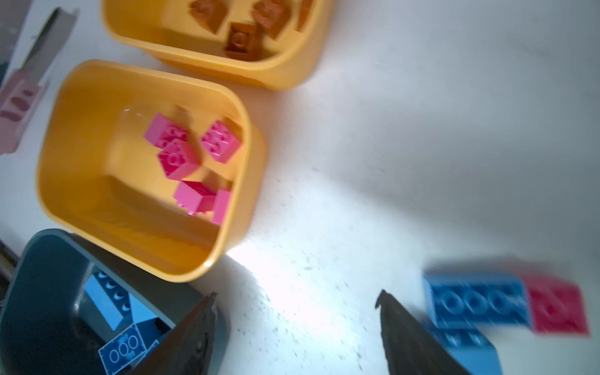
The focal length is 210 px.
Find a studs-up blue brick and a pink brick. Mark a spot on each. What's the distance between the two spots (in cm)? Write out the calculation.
Studs-up blue brick: pixel (469, 300), depth ≈ 16.6 cm
Pink brick: pixel (219, 142), depth ≈ 22.6 cm
Difference in the image plane ≈ 25.4 cm
Depth difference = 22.6 - 16.6 = 6.0 cm
Straight-line distance = √(difference in the image plane² + depth difference²) = √(25.4² + 6.0²) = 26.1 cm
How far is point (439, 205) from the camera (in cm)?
19.2
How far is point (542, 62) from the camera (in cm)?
18.1
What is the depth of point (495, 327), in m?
0.177
